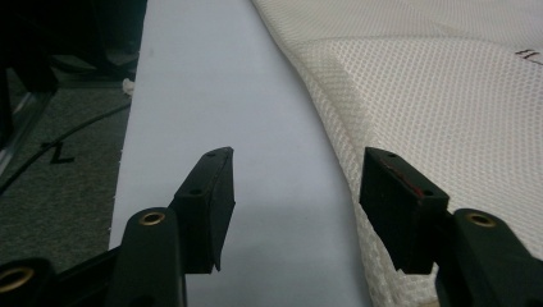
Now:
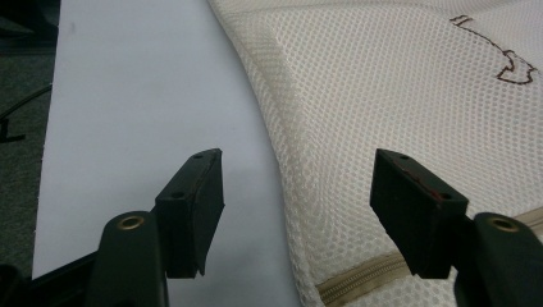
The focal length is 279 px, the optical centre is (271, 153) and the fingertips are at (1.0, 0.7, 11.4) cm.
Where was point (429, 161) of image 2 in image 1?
[508, 192]
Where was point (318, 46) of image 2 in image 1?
[382, 73]
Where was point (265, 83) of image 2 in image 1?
[331, 105]
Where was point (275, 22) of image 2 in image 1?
[340, 49]
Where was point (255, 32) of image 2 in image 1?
[321, 58]
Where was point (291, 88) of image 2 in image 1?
[361, 109]
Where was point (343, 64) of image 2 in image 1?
[408, 91]
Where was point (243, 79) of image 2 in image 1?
[307, 104]
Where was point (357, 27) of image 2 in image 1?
[420, 57]
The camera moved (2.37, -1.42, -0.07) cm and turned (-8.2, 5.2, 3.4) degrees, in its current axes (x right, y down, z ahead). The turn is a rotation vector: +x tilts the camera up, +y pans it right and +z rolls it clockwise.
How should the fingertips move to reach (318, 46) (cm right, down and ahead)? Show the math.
In image 1: (382, 73)
Lens distortion: small
Without the rotation = (382, 73) rotated by (8.2, -5.2, -3.4) degrees = (353, 25)
Shift in x = 353 - 318 = 35 px
Pixels from centre = 353 - 271 = 82 px
Depth = (focal length * move right - pixels from centre * move ahead) / shift = (279 * 2.37 - 82 * (-0.07)) / 35 = (661.23 - (-5.74)) / 35 = 666.97 / 35 = 19.1 cm
Right of the camera = (x - centre x) * depth / focal length = (318 - 271) * 19.1 / 279 = 3.2 cm
Down from the camera = (y - centre y) * depth / focal length = (46 - 153) * 19.1 / 279 = -7.3 cm
Offset = (right, down, depth) - fingertips = (3.2, -7.3, 19.1) - (1.0, 0.7, 11.4) = (2.2, -8.0, 7.7) cm
Is that point where the fingertips would close? no
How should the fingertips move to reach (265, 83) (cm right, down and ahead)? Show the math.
In image 1: (331, 105)
Lens distortion: small
Without the rotation = (331, 105) rotated by (8.2, -5.2, -3.4) degrees = (302, 61)
Shift in x = 302 - 265 = 37 px
Pixels from centre = 302 - 271 = 31 px
Depth = (focal length * move right - pixels from centre * move ahead) / shift = (279 * 2.37 - 31 * (-0.07)) / 37 = (661.23 - (-2.17)) / 37 = 663.4 / 37 = 17.9 cm
Right of the camera = (x - centre x) * depth / focal length = (265 - 271) * 17.9 / 279 = -0.4 cm
Down from the camera = (y - centre y) * depth / focal length = (83 - 153) * 17.9 / 279 = -4.5 cm
Offset = (right, down, depth) - fingertips = (-0.4, -4.5, 17.9) - (1.0, 0.7, 11.4) = (-1.4, -5.2, 6.5) cm
Is that point where the fingertips would close? no
